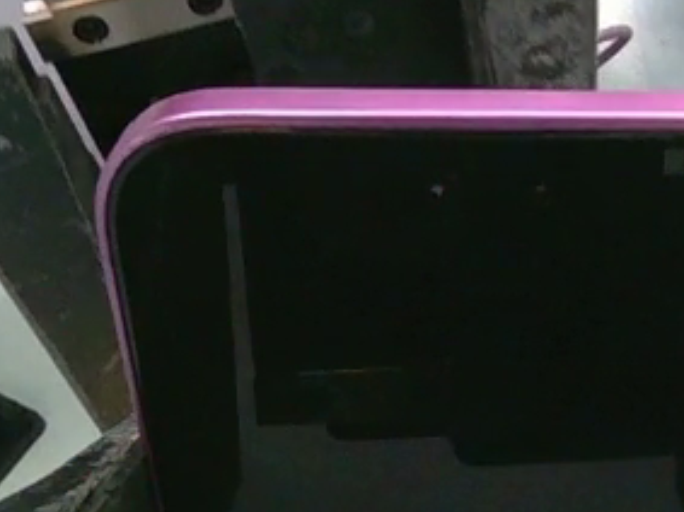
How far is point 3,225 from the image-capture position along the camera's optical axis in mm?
182

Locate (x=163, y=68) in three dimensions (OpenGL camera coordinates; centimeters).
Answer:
(-3.2, 3.4, -19.5)

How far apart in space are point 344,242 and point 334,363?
1.5 centimetres

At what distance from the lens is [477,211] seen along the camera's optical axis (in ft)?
0.348

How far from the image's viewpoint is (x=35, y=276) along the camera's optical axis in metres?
0.186

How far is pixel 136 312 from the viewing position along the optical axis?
0.113m

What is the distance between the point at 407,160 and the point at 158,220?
0.026 metres

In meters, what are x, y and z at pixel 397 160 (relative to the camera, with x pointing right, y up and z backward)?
(0.006, 0.009, -0.104)

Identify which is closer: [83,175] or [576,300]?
[576,300]

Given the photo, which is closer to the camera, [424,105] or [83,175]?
[424,105]

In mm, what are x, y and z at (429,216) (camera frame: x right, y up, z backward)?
(9, 4, -107)

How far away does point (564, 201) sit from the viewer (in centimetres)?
10.5

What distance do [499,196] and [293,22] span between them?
0.291ft

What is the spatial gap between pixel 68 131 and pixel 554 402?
0.103 metres

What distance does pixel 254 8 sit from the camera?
18.2cm

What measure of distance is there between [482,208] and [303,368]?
0.090 ft

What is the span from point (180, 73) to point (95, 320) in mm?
47

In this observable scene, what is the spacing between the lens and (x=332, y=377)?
117 millimetres

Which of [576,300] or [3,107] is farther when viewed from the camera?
[3,107]

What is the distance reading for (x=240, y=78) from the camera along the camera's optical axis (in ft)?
0.648

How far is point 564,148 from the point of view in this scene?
10.2 cm
